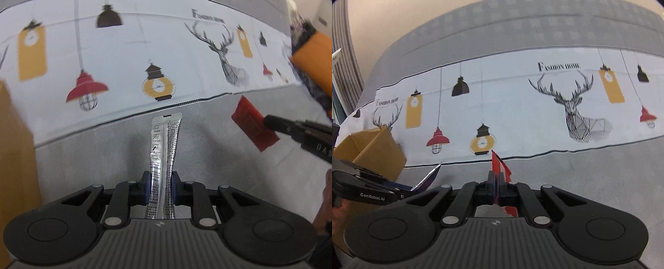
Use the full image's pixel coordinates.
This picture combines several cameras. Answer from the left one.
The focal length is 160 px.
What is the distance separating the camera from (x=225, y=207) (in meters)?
0.08

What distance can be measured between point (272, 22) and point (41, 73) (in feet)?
3.05

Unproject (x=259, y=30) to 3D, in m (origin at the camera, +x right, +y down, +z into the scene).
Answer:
(0.403, -0.446, 0.487)

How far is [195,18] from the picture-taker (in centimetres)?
35.2

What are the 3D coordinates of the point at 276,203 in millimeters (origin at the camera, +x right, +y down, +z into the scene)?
(203, 124, 221)

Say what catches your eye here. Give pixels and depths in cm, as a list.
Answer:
- silver sachet [164, 143]: 14.0 cm
- cloth [127, 46]: 28.1 cm

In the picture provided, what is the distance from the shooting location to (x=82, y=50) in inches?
9.53

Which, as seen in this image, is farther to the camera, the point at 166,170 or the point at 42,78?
the point at 42,78

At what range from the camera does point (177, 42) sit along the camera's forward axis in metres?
0.33

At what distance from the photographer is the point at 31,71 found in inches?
7.79

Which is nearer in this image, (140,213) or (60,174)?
(140,213)

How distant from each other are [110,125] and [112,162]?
68mm

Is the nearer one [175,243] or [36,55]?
[175,243]

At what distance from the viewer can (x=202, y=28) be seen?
365 millimetres

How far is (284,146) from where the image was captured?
309mm

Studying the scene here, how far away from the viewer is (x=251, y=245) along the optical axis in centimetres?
4.2

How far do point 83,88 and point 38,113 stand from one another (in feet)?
0.32

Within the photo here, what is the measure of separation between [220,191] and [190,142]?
0.18m
